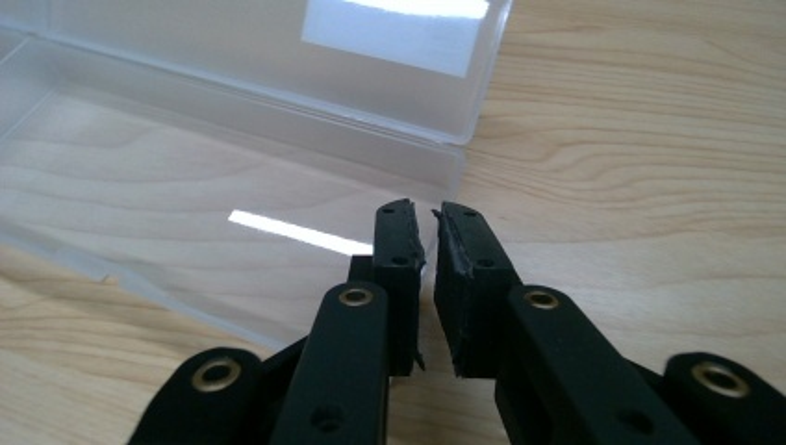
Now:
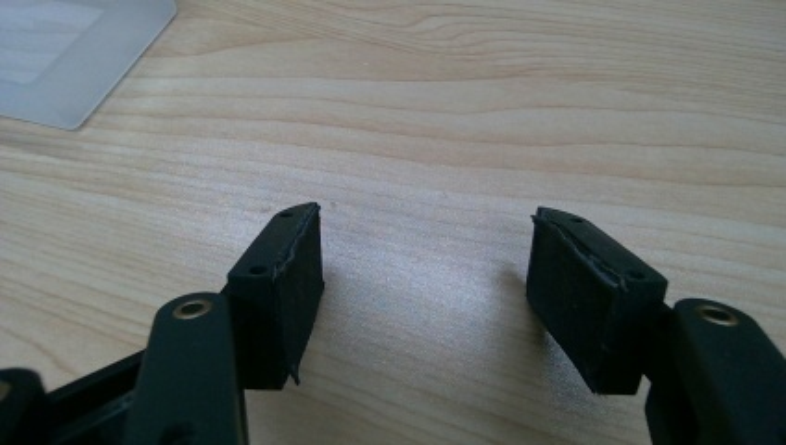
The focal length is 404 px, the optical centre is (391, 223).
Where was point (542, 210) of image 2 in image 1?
on the gripper
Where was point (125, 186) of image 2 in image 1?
hidden
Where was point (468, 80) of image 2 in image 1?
[622, 238]
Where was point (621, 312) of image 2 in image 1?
on the gripper
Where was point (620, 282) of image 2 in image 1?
on the gripper
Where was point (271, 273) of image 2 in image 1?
on the gripper
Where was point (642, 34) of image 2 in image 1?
out of view
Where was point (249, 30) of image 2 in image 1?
[362, 171]
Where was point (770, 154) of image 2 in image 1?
out of view
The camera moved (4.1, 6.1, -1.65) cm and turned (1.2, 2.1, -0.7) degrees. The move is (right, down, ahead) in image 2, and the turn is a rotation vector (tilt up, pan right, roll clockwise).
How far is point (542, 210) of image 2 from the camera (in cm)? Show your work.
Match in image 1: it moves with the camera, so can't triangulate
Depth by eye ≈ 9.5 cm
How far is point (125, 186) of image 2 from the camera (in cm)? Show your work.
Match in image 1: hidden, so can't triangulate
Depth by eye ≈ 12.2 cm
